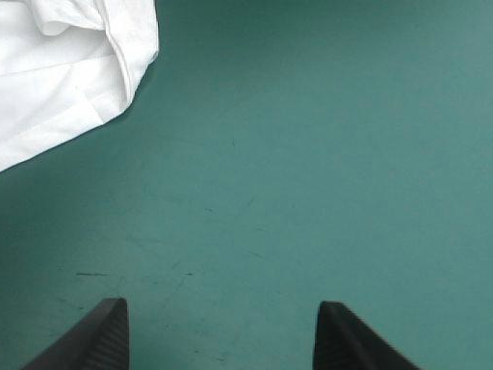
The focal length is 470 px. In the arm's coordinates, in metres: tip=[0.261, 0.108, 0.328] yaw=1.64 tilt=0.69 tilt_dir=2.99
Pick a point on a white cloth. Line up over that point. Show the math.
White cloth: at (13, 77)
Where the gripper would land: (156, 352)
Offset right in the picture ≈ -0.125 m
Offset up in the picture ≈ 0.208 m
Picture right, in the arm's axes = (cos(yaw), sin(yaw)) = (cos(1.64), sin(1.64)) = (-0.069, 0.998)
Picture up, in the arm's axes = (-sin(yaw), cos(yaw)) = (-0.998, -0.069)
Move = offset right × picture right + offset up × picture up = -0.125 × (-0.069, 0.998) + 0.208 × (-0.998, -0.069) = (-0.199, -0.139) m
Target = tip + move = (0.261, 0.108) + (-0.199, -0.139) = (0.062, -0.031) m
Distance to move = √((-0.199)² + (-0.139)²) = 0.243 m
Lined up before moving (within 0.02 m)? 0.243 ≥ 0.02, so no
